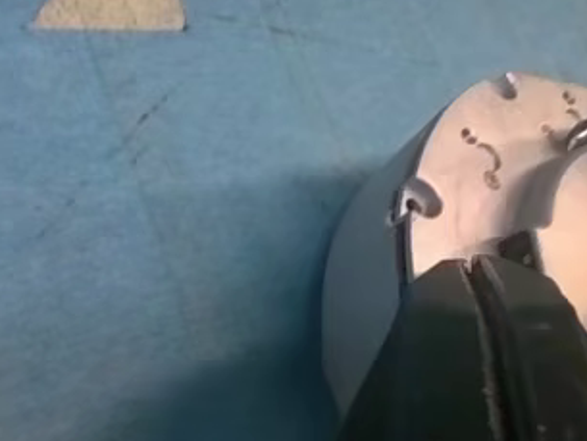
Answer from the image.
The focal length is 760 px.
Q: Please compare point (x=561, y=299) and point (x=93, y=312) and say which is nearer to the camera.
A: That would be point (x=561, y=299).
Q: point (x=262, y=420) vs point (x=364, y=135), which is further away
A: Point (x=364, y=135) is further away.
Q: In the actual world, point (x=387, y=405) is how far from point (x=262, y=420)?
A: My estimate is 6.0 cm.
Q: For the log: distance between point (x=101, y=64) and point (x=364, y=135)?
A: They're about 5.7 cm apart.
